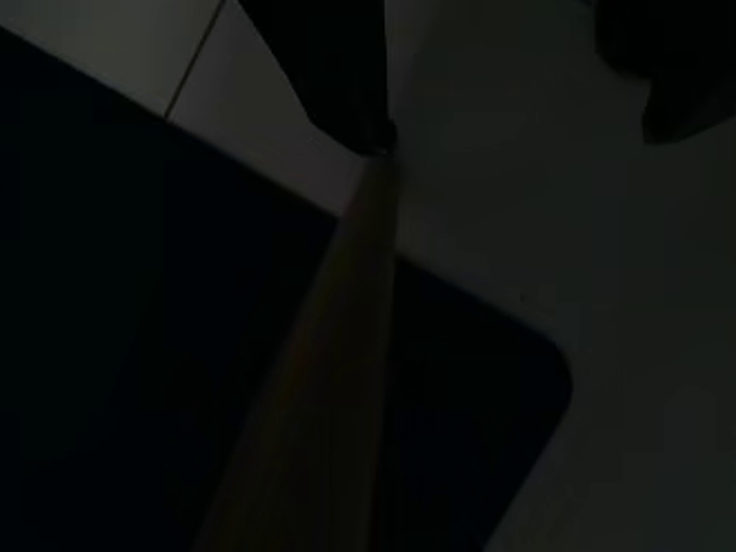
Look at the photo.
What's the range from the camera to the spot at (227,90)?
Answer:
70.5 centimeters
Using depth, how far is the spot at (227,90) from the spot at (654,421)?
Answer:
42.3 centimeters
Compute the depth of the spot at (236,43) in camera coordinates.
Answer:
69.8 centimeters
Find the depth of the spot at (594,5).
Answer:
63.2 centimeters
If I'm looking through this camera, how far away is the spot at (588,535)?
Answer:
69.5 centimeters
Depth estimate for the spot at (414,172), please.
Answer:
67.8 centimeters
